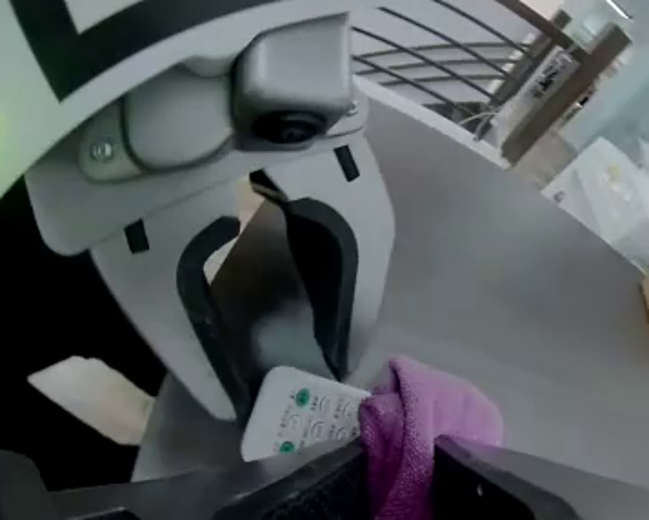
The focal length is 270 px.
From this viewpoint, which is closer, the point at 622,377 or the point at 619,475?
the point at 619,475

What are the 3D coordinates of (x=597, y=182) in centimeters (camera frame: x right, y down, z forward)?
(53.5, -18.7, 38.7)

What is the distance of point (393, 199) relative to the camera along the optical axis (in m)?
0.242

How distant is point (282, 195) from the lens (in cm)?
9.8

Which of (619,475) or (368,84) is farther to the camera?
(368,84)

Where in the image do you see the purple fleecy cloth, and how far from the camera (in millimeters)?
(399, 517), 67 millimeters

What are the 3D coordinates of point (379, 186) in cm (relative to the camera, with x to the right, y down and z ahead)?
(2.1, -3.0, 11.1)

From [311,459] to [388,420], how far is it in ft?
0.104

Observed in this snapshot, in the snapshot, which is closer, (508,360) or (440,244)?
(508,360)

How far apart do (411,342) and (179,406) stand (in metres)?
0.142

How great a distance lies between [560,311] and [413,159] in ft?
0.748

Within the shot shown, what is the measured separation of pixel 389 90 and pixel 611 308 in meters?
2.146

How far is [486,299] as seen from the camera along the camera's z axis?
7.86 inches

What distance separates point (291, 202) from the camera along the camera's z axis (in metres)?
0.099

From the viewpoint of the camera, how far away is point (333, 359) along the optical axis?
0.440 feet

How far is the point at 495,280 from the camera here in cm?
21.3

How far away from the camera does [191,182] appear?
3.25 inches

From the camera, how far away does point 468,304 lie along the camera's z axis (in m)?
0.193
